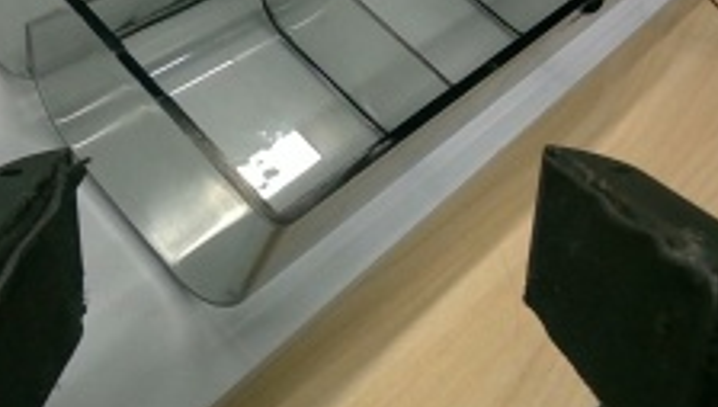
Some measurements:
farther target (pixel (697, 155), pixel (536, 344)) = pixel (697, 155)
farther target (pixel (229, 370), pixel (668, 62)) = pixel (668, 62)
farther target (pixel (283, 318), pixel (309, 120)) = pixel (309, 120)
straight-line distance pixel (697, 155) to pixel (536, 344) = 9.5 cm
